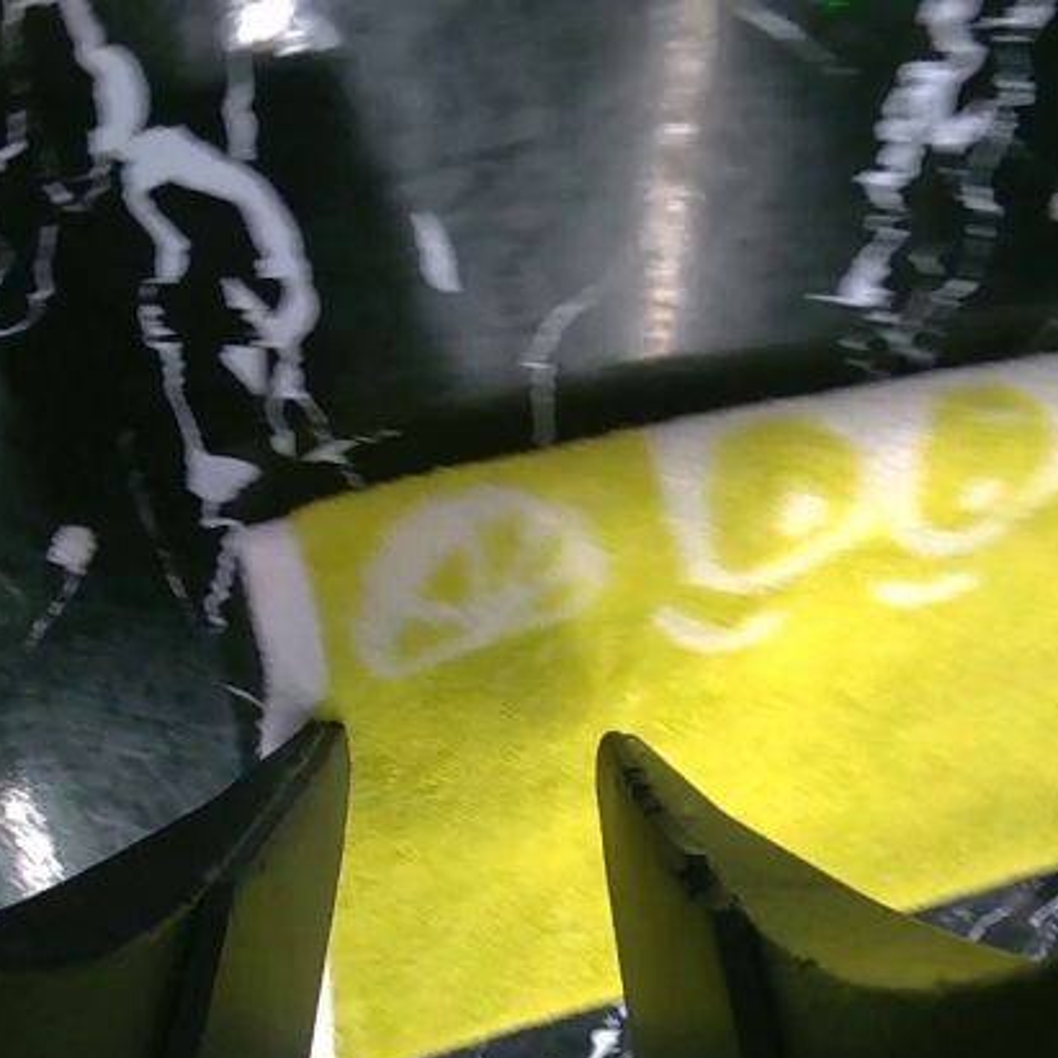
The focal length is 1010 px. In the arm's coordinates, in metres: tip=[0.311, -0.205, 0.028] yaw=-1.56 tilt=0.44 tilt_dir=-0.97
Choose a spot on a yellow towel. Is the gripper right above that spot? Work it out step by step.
Yellow towel: at (961, 629)
Where the gripper would land: (455, 731)
Gap right in the image ≈ 0.094 m
Gap up in the image ≈ -0.001 m
Image right, in the arm's axes = (cos(yaw), sin(yaw)) = (cos(-1.56), sin(-1.56)) = (0.011, -1.000)
Image up, in the arm's axes = (-sin(yaw), cos(yaw)) = (1.000, 0.011)
Move = gap right × image right + gap up × image up = 0.094 × (0.011, -1.000) + (-0.001) × (1.000, 0.011) = (0.000, -0.094) m
Goal = tip + move = (0.311, -0.205) + (0.000, -0.094) = (0.311, -0.299) m
Distance to move = √(0.000² + (-0.094)²) = 0.094 m
Lined up (within 0.02 m)? 0.094 ≥ 0.02, so no
